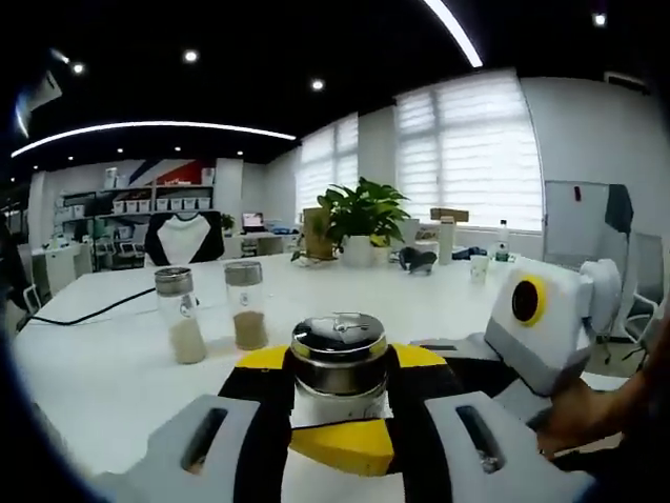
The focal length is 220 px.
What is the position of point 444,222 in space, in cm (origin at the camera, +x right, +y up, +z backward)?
(49.5, 13.1, -91.1)

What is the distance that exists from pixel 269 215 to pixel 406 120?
3.907 m

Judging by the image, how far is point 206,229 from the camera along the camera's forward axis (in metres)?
0.998

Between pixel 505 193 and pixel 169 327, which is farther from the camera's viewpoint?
pixel 505 193

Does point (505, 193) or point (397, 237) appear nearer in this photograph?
point (397, 237)

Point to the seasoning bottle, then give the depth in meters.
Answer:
[338, 357], 0.079 meters

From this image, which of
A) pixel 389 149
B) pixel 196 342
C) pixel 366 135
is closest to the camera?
pixel 196 342

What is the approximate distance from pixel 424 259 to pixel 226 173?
5124 mm

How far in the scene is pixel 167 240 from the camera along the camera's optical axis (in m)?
0.911

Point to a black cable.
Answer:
[95, 314]

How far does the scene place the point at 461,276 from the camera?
713 mm

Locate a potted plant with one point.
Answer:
(362, 215)

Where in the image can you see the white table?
(94, 367)

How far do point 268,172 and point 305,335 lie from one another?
5832mm

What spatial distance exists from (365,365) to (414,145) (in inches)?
108.31

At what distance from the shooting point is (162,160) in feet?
11.867

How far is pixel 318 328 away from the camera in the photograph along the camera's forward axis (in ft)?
0.320

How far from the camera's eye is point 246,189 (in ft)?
16.148

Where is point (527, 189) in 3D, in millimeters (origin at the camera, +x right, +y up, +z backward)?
(1778, 570, -1408)

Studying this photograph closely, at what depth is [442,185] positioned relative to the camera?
2130mm

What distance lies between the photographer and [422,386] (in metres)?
0.064
